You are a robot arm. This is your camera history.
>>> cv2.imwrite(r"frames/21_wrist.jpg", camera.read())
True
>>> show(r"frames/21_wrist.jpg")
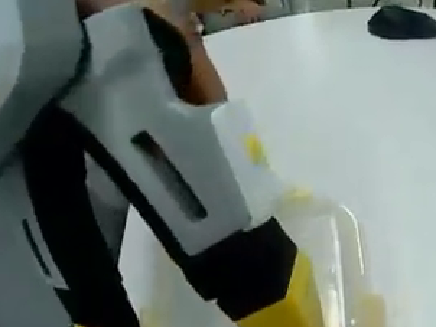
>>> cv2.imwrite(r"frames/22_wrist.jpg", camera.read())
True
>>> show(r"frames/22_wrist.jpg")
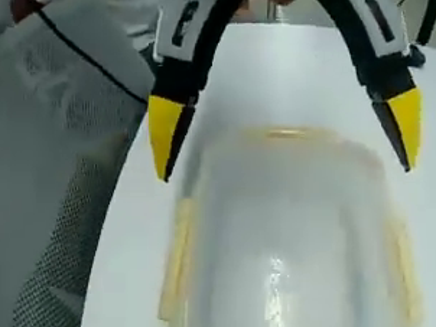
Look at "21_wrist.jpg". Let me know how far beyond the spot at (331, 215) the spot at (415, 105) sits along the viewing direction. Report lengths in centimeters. 4 centimeters.
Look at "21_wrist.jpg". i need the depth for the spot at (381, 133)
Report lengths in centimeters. 25 centimeters.
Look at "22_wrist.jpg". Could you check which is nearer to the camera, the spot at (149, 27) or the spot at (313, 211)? The spot at (313, 211).
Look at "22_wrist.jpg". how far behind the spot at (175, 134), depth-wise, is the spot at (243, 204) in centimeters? 8 centimeters.
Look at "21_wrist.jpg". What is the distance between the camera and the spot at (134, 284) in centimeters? 25 centimeters.
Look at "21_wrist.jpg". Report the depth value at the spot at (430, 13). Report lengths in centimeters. 36 centimeters.
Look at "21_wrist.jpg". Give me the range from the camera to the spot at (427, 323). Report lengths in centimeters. 14 centimeters.
